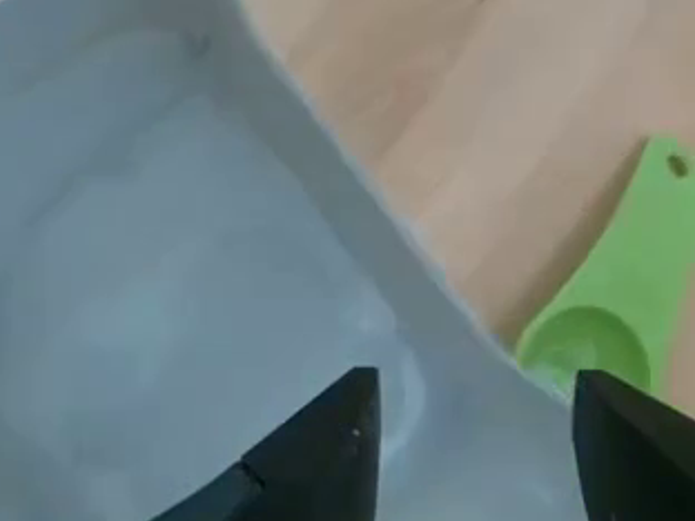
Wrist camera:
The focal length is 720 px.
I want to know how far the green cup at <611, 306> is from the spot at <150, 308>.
About 14.7 cm.

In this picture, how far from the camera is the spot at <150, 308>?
About 22.8 cm.

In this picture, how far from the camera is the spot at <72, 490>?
About 22.0 cm.

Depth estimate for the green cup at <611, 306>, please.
About 23.2 cm.

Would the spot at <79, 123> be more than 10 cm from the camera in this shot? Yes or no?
Yes.

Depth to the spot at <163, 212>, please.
About 23.0 cm.

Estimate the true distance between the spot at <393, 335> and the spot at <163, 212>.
About 8.3 cm.

